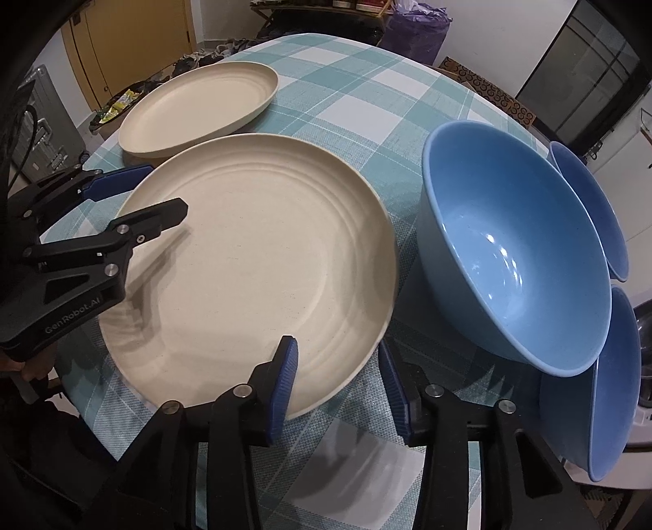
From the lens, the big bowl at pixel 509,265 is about 176 mm away.
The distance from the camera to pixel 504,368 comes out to 164 mm.
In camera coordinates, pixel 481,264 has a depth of 176 mm.
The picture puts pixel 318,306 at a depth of 150 mm.
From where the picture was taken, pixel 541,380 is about 157 mm away.
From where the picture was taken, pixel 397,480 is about 128 mm away.
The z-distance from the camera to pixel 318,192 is 171 mm.
